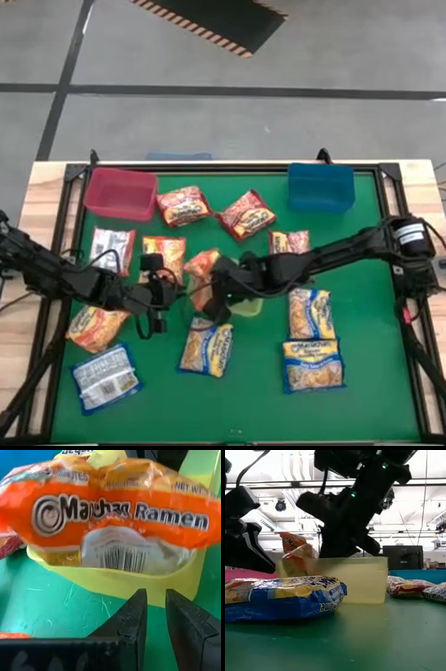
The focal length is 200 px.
pixel (x=80, y=523) depth estimate (inches) ... 4.1
further back: pixel (x=114, y=514) or pixel (x=13, y=630) ... pixel (x=13, y=630)
pixel (x=100, y=581)/pixel (x=149, y=553) closer to camera ... pixel (x=149, y=553)
measured distance pixel (x=114, y=514) to pixel (x=80, y=523) (inches) ... 0.7
